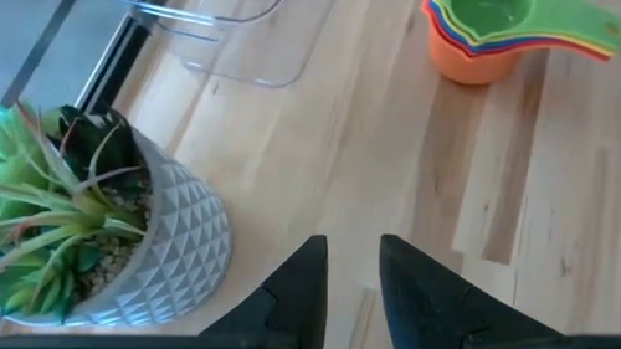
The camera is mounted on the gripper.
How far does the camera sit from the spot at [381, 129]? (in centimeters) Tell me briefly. Depth: 36.3 cm.
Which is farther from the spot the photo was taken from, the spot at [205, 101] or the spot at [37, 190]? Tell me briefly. the spot at [205, 101]
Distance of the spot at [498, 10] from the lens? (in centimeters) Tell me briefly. About 33.3 cm.
